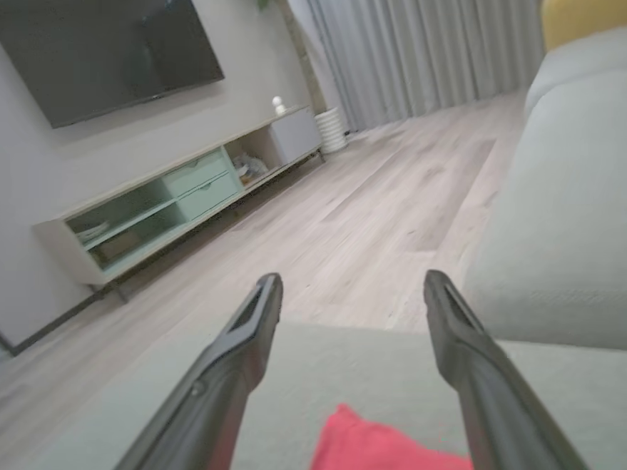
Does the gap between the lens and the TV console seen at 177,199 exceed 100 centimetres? Yes
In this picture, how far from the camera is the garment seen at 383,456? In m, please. The garment seen at 383,456 sits about 0.177 metres away.
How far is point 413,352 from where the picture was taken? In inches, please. Around 12.7 inches.
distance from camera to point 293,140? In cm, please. Approximately 276.3 centimetres.
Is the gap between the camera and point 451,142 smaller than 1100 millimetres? No
